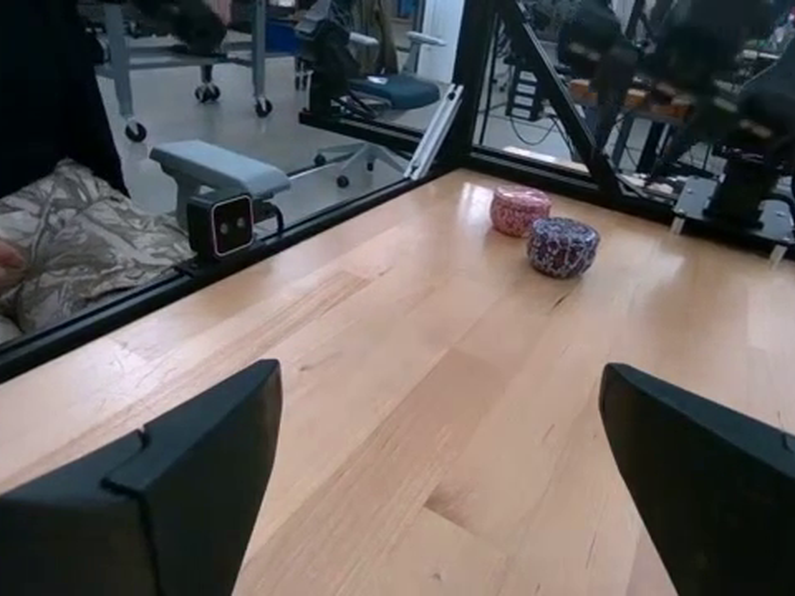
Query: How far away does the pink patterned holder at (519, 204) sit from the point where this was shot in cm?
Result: 54.8cm
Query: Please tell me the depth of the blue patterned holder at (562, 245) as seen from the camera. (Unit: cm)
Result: 47.2cm
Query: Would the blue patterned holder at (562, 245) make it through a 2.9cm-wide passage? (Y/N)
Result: N
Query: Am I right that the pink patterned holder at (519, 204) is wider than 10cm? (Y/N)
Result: N
